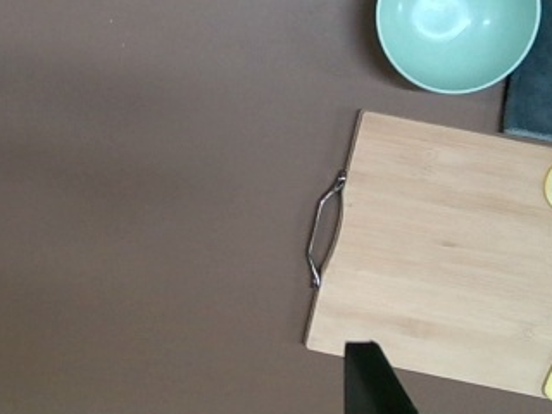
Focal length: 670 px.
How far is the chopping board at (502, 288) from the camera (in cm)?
64.3
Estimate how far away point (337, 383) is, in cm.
65.2
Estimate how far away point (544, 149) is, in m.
0.60
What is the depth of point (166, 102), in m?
0.62
